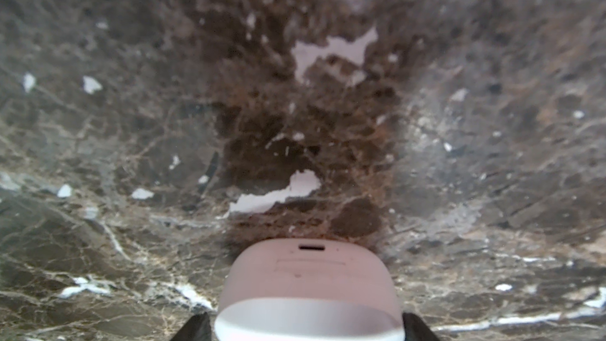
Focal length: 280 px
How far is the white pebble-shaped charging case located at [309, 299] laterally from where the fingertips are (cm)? Right 0.3 centimeters.
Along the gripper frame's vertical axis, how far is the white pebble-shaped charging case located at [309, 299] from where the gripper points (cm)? Up 2.3 centimeters.
